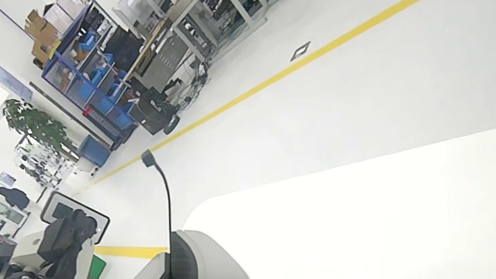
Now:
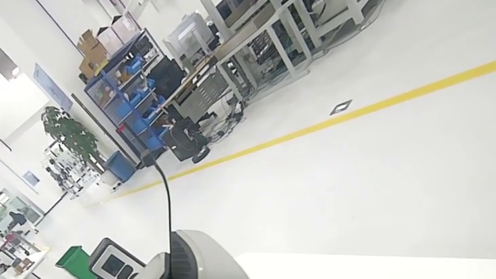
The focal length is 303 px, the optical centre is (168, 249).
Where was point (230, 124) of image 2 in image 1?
[195, 88]
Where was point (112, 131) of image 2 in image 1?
[79, 115]
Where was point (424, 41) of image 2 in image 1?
out of view
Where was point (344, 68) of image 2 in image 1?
[300, 9]
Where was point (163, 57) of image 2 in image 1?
[117, 28]
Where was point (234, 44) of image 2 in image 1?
[186, 2]
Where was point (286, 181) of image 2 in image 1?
[257, 135]
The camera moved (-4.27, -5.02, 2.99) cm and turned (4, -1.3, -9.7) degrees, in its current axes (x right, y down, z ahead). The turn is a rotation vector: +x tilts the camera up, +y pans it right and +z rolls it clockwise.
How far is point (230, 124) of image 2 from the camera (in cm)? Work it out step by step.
Same point in image 1: (195, 88)
Lens distortion: small
Corrected for the turn = (195, 88) rotated by (-4, 1.3, 9.7) degrees = (225, 121)
Parallax in x = 225 - 230 = -5 px, too small to triangulate
Depth ~ 369.0 cm
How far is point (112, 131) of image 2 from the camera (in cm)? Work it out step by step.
Same point in image 1: (79, 115)
Lens distortion: small
Corrected for the turn = (79, 115) rotated by (-4, 1.3, 9.7) degrees = (110, 128)
Parallax in y = 128 - 131 = -3 px, too small to triangulate
Depth ~ 491.5 cm
